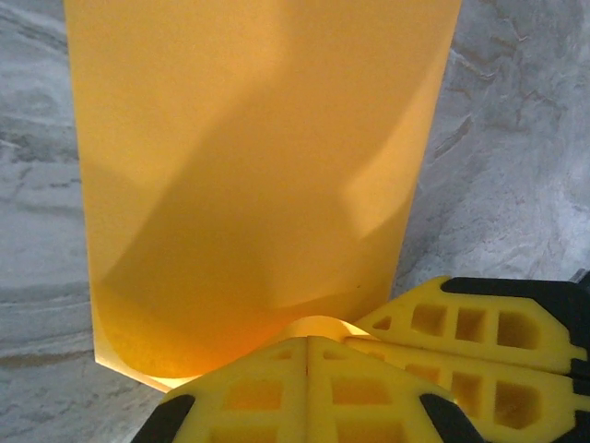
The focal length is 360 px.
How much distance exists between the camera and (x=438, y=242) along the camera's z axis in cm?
15.0

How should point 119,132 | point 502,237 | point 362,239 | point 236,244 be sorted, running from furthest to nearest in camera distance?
point 502,237, point 362,239, point 236,244, point 119,132

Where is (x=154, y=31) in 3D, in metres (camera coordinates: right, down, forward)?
(-0.024, -0.032, 0.060)

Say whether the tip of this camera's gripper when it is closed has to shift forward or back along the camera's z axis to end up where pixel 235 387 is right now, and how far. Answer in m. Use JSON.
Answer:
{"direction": "back", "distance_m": 0.024}

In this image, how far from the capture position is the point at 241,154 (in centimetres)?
7.8

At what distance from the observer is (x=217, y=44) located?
0.07 meters

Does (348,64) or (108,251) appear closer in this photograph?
(108,251)

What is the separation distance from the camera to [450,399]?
6.1 cm

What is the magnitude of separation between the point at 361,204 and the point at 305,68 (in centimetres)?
4.4

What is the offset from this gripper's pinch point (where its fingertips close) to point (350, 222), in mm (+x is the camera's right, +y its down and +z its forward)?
(14, -35, 16)

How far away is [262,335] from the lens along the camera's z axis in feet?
0.33

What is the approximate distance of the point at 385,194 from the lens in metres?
0.12

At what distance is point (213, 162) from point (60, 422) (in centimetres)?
6.1

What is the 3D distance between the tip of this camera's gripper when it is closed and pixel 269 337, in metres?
0.01

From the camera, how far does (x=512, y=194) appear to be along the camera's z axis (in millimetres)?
185

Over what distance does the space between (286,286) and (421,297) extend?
0.05 metres

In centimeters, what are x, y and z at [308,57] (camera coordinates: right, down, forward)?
(0.2, -3.7, 8.1)

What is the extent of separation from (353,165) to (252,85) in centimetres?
3.8

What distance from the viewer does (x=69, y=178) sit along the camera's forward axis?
6.0 centimetres

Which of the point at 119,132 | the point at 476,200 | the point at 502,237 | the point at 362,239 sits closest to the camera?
the point at 119,132

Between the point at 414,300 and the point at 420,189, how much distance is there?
1.56 inches

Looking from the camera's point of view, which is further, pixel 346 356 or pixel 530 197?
pixel 530 197

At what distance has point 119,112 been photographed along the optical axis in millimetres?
61

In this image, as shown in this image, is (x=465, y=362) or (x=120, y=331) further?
(x=465, y=362)

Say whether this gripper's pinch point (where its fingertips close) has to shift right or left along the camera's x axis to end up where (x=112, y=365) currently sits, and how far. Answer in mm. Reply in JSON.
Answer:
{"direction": "left", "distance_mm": 41}

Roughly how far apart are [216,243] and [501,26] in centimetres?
12.8

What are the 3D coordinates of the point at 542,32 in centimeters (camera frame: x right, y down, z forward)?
(10.2, -7.9, 15.0)
